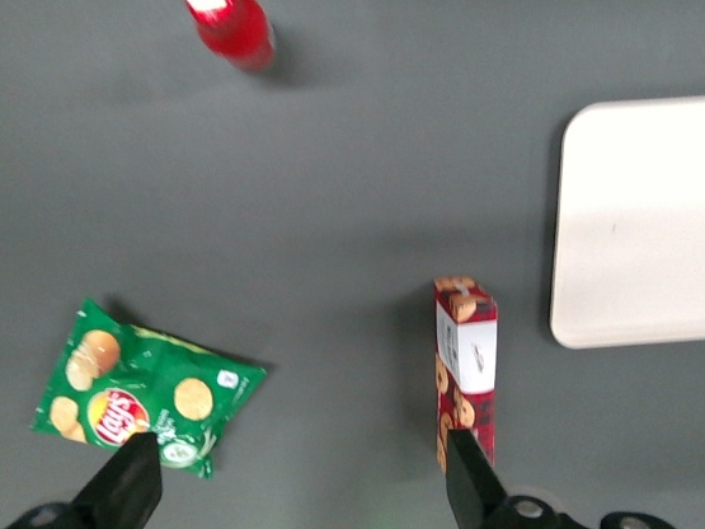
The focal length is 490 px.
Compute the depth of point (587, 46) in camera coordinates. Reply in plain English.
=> Point (587, 46) sits about 0.494 m away.
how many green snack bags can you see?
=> there's one green snack bag.
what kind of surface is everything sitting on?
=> it's a plain, flat grey surface.
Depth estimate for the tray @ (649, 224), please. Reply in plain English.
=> About 0.547 m from the camera.
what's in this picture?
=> a green bag of snacks, a red box with round biscuits on it, part of a red bottle-like item and a white tray-like thing, with black gripper fingers at the bottom edge.
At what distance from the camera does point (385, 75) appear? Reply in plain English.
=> Roughly 0.489 m from the viewpoint.
